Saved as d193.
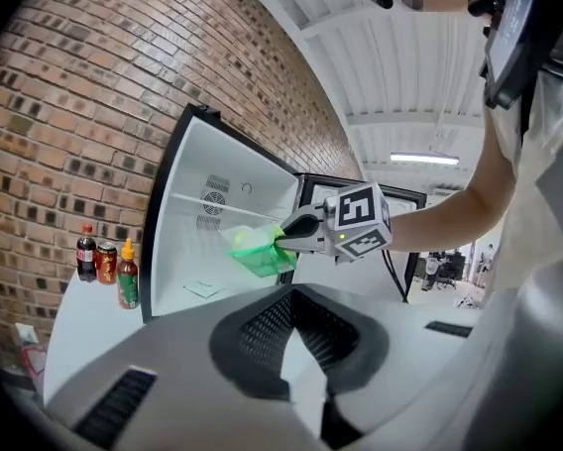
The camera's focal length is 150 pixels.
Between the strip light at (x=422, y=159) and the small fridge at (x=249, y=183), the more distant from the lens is the strip light.
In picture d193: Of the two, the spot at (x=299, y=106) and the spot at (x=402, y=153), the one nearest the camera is the spot at (x=299, y=106).
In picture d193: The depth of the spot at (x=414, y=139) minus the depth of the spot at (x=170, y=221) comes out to 54.0 in.
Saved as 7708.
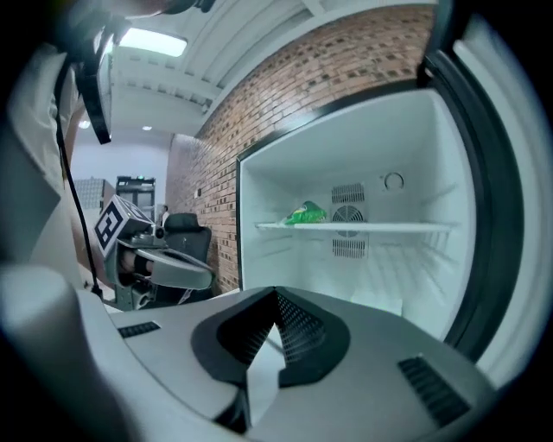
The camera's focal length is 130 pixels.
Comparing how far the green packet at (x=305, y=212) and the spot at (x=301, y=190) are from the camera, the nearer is the green packet at (x=305, y=212).
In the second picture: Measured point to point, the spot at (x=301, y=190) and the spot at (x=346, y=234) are 7.7 in apart.
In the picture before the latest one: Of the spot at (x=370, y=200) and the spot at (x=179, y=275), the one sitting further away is the spot at (x=179, y=275).
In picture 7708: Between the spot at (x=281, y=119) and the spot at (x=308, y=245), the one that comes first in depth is the spot at (x=308, y=245).
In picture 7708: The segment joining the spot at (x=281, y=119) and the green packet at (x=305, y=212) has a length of 26.4 in.
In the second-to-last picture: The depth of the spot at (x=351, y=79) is 49.0 in.
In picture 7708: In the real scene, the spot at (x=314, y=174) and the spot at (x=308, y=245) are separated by 8.7 in, point to point.
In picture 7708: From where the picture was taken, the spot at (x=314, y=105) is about 19.5 in away.
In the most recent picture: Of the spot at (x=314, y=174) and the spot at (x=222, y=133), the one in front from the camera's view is the spot at (x=314, y=174).
